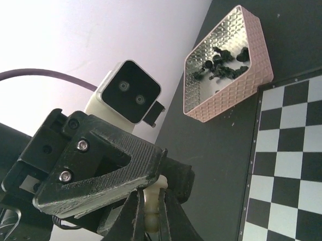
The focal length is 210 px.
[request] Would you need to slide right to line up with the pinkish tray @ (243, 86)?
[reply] Yes
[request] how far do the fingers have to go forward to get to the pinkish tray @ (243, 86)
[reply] 273 mm
